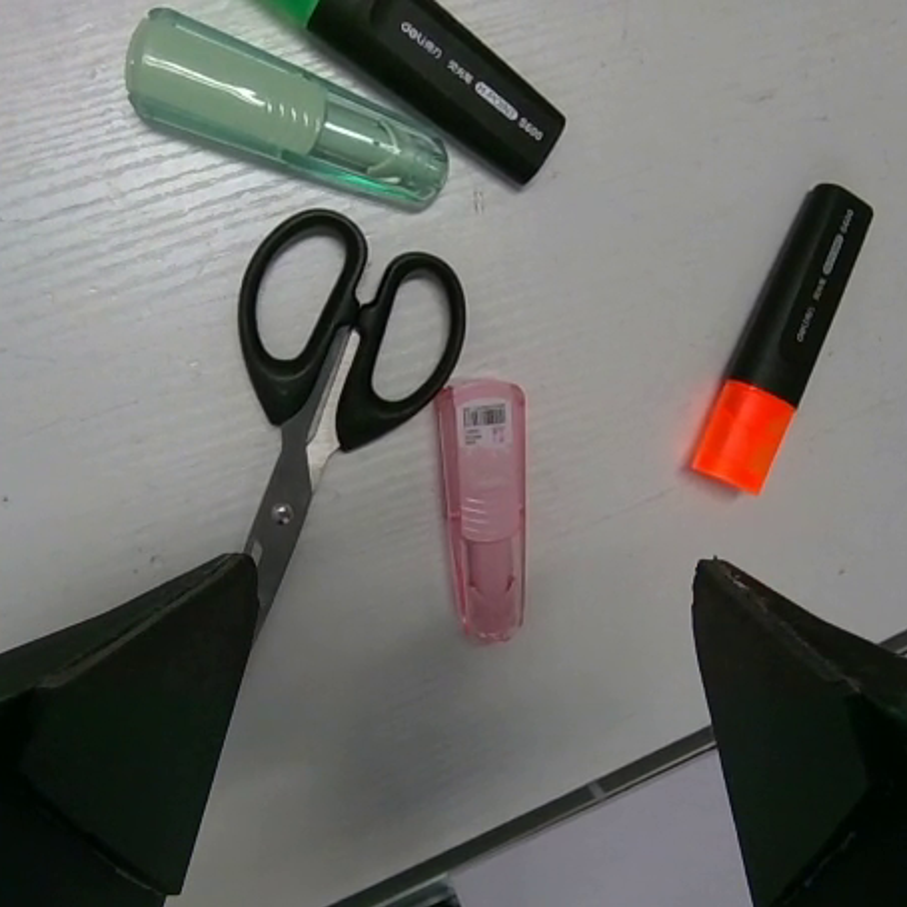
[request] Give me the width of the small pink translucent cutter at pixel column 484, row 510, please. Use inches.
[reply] approx. 1.0 inches
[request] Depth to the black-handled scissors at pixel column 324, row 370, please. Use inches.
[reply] approx. 8.9 inches
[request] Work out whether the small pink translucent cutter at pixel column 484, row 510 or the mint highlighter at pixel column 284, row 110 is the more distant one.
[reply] the small pink translucent cutter
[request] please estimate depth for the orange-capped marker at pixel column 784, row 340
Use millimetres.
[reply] approx. 257 millimetres
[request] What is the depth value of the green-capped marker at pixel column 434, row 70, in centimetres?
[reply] approx. 21.2 centimetres
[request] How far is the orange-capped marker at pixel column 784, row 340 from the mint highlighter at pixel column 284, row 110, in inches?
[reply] approx. 6.6 inches
